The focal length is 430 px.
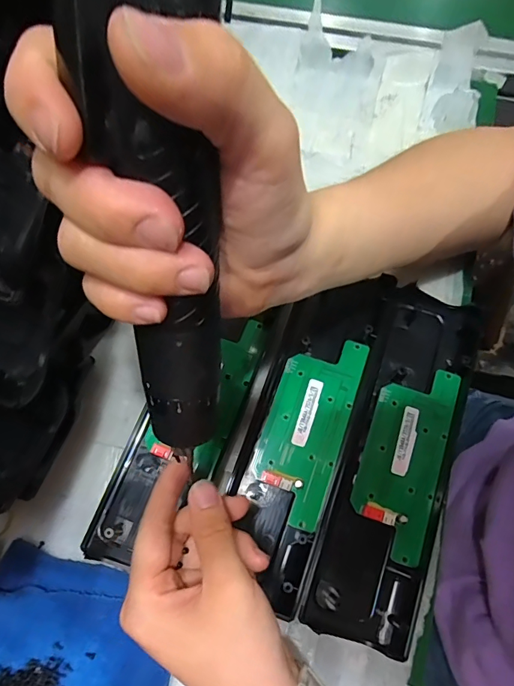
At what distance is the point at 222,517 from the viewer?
0.210m

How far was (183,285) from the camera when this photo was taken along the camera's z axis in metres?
0.145

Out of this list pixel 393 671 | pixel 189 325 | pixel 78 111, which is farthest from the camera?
pixel 393 671

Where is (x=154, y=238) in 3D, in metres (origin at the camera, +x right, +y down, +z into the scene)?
(-0.030, -0.028, 0.135)

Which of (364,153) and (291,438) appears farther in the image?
(364,153)

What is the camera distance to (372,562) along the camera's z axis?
0.878 ft

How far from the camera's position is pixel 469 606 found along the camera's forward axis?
340 millimetres

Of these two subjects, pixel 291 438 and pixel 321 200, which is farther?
pixel 291 438

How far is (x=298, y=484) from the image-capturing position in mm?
269

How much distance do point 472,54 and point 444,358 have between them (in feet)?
0.958

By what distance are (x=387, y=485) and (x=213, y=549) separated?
13.5 cm

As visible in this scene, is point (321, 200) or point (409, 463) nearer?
point (321, 200)

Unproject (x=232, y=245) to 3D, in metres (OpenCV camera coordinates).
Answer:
(-0.009, -0.033, 0.169)

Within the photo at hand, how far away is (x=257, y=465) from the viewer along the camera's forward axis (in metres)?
0.284

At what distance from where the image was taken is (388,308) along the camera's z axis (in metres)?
0.332

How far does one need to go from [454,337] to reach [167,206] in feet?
0.863

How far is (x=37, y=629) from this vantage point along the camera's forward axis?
25.0cm

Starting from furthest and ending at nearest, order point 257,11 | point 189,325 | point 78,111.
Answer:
point 257,11
point 189,325
point 78,111

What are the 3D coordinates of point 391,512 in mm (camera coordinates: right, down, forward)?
(89, 115, 264)

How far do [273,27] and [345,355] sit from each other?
0.331m

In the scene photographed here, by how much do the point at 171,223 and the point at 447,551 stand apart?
388mm

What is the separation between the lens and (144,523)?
21.2 centimetres

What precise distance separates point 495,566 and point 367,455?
0.435 ft
